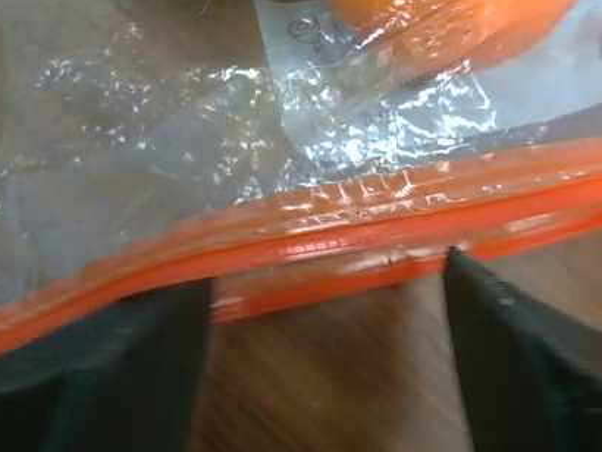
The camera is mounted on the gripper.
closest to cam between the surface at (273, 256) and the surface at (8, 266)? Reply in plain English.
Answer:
The surface at (273, 256) is nearer.
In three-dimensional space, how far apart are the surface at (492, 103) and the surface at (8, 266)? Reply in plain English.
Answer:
Just about 0.148 metres.
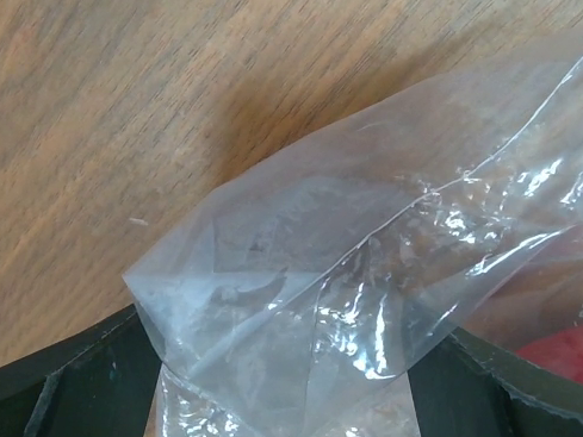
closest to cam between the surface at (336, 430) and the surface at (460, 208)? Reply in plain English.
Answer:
The surface at (460, 208) is nearer.
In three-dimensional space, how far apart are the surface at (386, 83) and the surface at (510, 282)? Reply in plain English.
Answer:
Just about 0.078 metres.
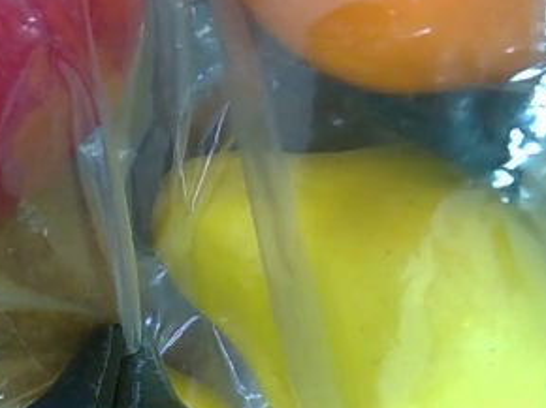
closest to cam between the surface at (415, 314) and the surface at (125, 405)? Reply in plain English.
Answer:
The surface at (125, 405) is nearer.
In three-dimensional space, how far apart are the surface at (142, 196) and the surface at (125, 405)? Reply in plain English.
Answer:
Just about 0.070 metres.
